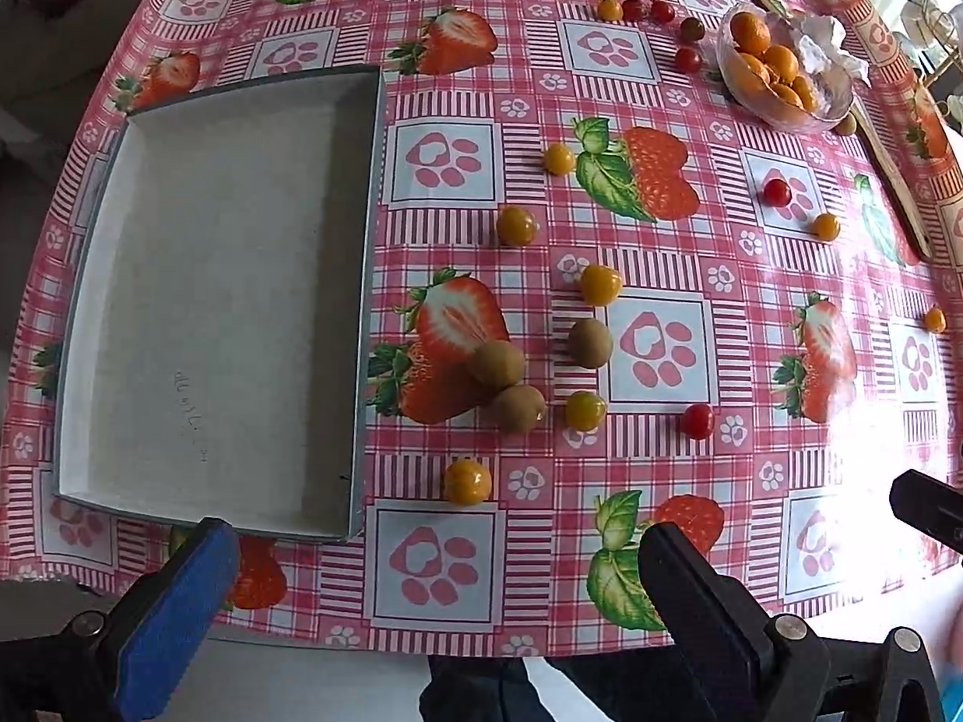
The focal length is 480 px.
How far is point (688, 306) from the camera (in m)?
0.256
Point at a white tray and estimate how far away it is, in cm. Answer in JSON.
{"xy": [212, 370], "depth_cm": 26.8}
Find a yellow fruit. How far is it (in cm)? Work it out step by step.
Location: (468, 483)
Edges: (442, 482), (491, 482)
Apparent size = 491 - 442 = 49 px
Actual size ≈ 2.4 cm
Depth = focal length × actual size / apparent size = 480 × 2.4 / 49 = 23.5 cm
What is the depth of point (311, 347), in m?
0.266
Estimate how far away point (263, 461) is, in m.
0.258
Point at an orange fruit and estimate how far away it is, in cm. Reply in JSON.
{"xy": [749, 29], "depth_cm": 23.3}
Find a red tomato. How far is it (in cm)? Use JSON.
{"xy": [697, 419], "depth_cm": 23.3}
